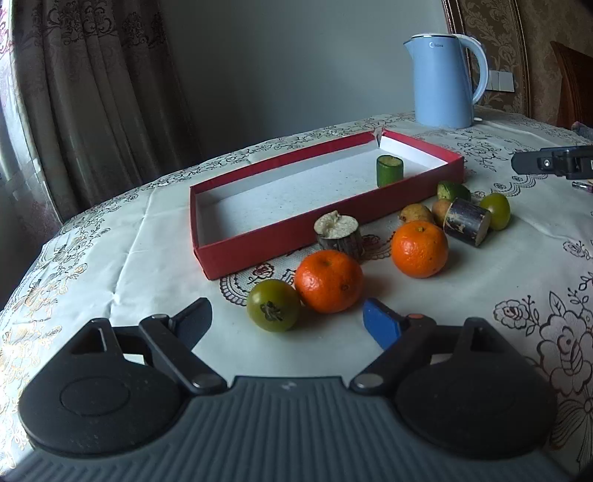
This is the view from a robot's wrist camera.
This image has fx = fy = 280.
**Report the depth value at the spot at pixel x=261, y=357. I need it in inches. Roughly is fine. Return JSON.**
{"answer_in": 6}

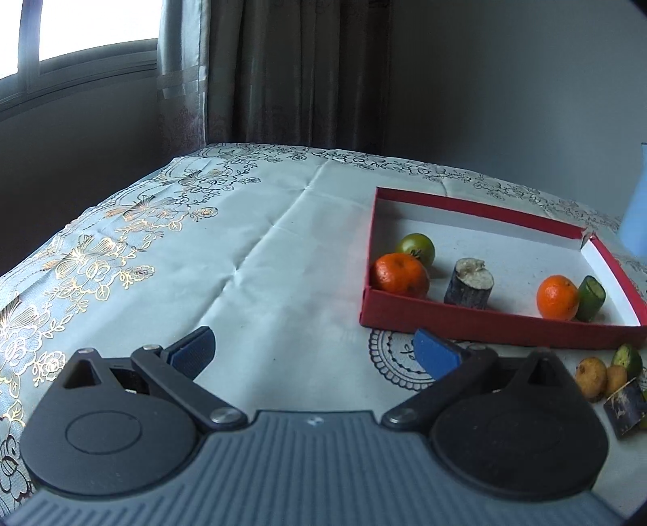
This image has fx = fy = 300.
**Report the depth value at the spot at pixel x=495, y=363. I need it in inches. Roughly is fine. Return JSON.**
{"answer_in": 3}

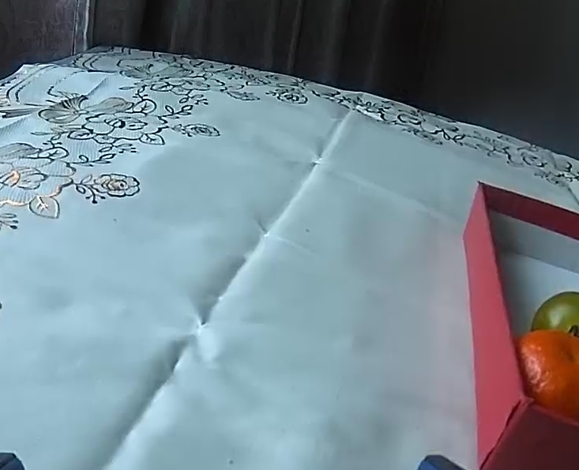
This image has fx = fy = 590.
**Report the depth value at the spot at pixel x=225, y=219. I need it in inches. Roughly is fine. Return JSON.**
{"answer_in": 11}

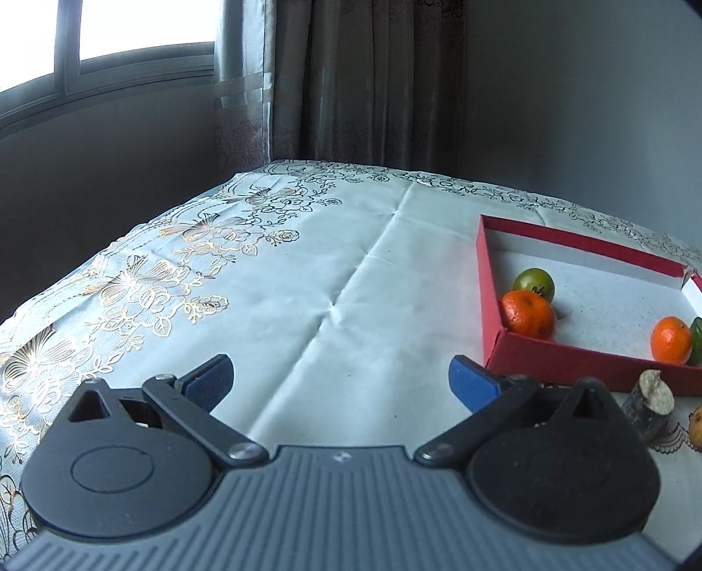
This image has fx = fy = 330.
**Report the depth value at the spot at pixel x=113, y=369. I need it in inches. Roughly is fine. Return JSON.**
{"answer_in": 6}

